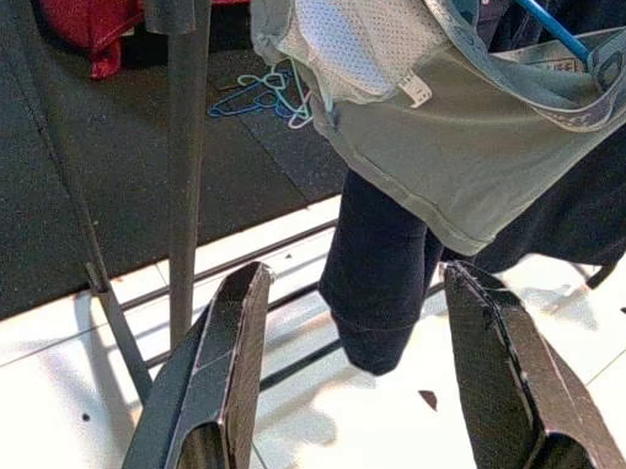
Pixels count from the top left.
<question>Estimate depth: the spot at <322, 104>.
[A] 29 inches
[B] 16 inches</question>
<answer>B</answer>
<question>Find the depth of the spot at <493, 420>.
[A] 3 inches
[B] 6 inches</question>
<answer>A</answer>
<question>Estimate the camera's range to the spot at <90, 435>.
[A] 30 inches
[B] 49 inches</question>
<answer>A</answer>
